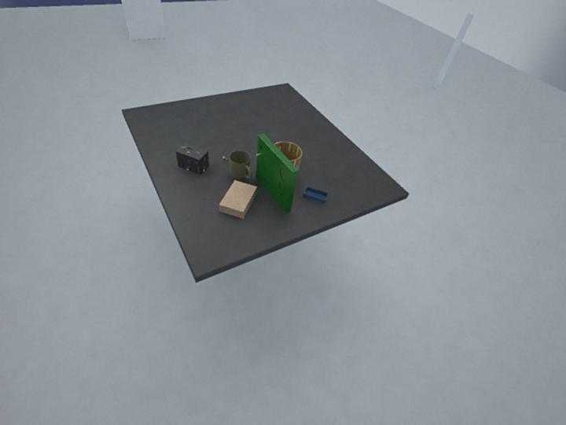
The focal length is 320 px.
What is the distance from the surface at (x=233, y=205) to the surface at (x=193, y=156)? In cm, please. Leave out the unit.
24
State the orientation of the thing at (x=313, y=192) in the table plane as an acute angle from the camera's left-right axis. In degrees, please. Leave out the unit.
18
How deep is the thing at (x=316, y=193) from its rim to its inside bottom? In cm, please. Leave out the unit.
2
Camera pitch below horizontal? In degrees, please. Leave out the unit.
47
